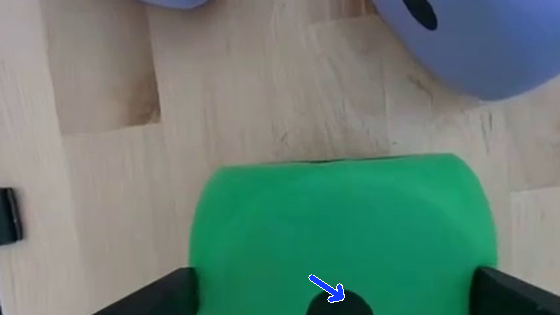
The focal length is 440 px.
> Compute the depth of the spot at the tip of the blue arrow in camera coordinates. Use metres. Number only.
0.104
